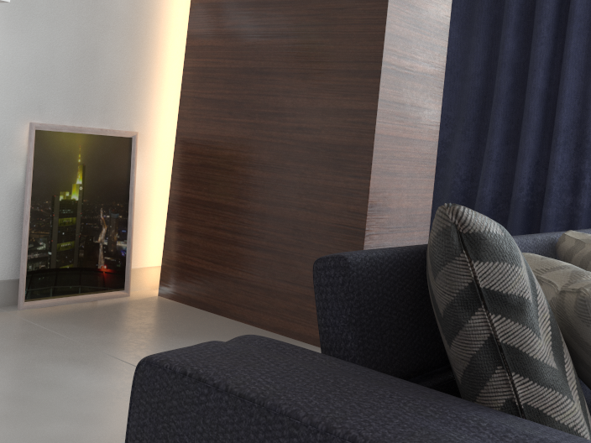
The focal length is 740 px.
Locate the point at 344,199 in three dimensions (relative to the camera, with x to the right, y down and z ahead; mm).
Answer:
(176, -80, 2673)

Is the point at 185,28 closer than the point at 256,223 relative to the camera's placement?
No

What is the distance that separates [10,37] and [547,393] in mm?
2522

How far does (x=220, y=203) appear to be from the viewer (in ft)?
10.1

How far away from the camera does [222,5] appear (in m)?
3.05

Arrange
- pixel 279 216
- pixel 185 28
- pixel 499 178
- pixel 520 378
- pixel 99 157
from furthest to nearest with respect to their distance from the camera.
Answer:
1. pixel 499 178
2. pixel 185 28
3. pixel 99 157
4. pixel 279 216
5. pixel 520 378

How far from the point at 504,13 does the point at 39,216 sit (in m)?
2.60

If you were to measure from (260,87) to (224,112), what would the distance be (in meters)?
0.22

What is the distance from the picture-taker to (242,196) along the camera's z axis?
3.00 m

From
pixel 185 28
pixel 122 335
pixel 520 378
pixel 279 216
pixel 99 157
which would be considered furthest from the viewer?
pixel 185 28

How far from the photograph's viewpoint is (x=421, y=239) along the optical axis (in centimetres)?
293

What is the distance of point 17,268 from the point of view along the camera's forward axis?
2928 millimetres

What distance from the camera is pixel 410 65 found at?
2.69 meters

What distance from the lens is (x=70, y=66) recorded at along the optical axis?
2.94 m

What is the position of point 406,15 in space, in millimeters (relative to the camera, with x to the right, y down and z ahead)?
(406, -750, 2629)

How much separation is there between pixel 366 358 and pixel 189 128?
2415 mm

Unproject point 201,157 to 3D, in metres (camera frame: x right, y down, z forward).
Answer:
(-0.40, -0.27, 3.15)

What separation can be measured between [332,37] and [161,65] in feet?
3.07

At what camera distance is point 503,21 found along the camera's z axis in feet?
12.9

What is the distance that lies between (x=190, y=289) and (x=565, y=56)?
221cm

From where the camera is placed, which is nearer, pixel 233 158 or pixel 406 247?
pixel 406 247

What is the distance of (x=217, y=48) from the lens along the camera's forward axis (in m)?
3.08

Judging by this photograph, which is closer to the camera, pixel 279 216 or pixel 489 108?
pixel 279 216
